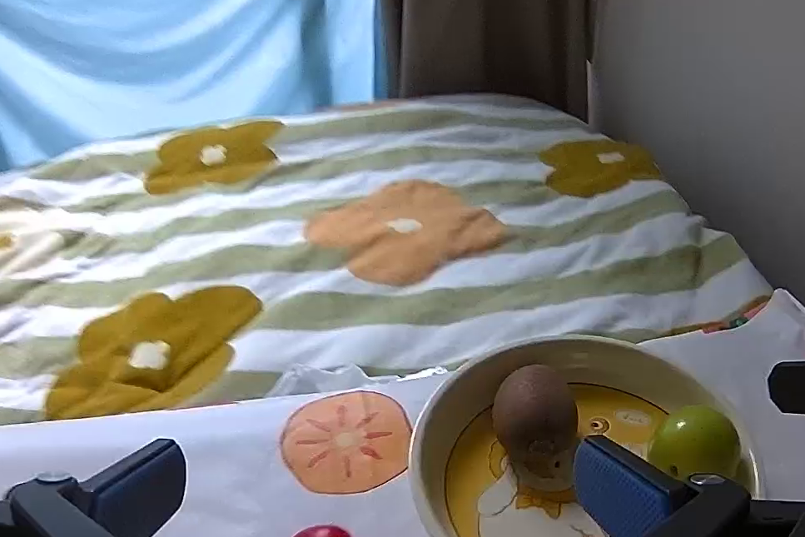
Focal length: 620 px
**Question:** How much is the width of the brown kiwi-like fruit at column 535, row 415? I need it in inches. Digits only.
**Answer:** 2

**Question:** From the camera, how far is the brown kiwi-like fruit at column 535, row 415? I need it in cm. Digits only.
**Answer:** 34

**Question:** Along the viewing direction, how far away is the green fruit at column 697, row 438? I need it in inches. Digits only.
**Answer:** 12

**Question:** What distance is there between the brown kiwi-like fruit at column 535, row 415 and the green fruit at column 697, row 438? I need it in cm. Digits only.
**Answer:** 9

